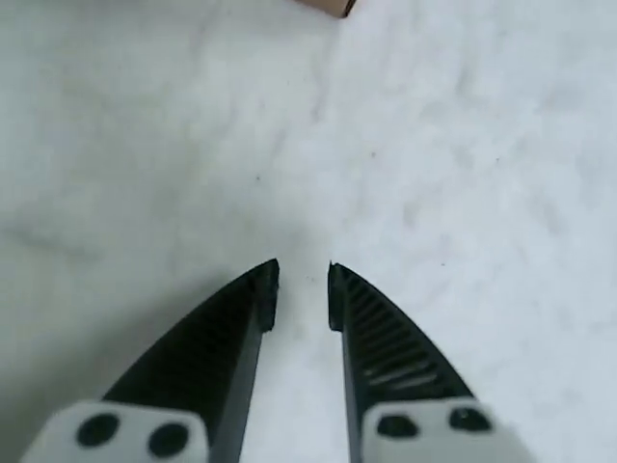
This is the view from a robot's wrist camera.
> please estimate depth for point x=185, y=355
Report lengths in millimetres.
97
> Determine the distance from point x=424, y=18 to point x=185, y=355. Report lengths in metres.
0.141
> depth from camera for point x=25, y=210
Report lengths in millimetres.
137
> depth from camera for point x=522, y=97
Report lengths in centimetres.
16.3
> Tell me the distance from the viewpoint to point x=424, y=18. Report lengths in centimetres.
16.0
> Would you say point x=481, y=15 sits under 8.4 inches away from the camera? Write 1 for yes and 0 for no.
1
